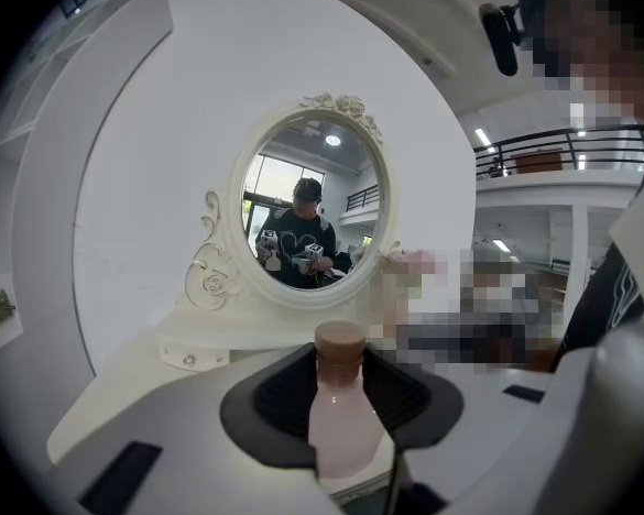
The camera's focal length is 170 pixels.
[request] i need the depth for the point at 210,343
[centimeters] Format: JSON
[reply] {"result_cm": 28}
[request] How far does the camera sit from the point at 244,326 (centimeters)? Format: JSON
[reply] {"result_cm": 40}
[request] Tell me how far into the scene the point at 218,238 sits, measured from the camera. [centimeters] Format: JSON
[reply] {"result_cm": 38}
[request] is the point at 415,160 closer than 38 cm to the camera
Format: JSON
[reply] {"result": false}
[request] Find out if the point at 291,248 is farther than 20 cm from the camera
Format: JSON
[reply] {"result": true}
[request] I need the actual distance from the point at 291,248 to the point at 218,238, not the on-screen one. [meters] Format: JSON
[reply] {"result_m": 0.20}
